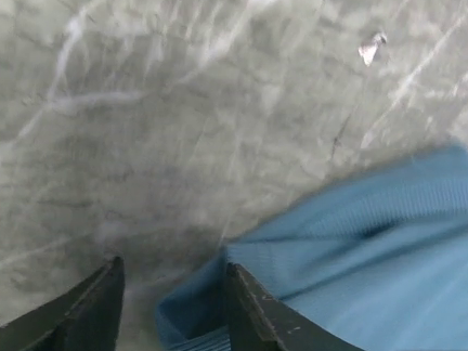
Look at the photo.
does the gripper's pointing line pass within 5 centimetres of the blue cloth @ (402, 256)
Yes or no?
No

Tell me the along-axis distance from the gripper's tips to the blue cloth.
3.2 centimetres

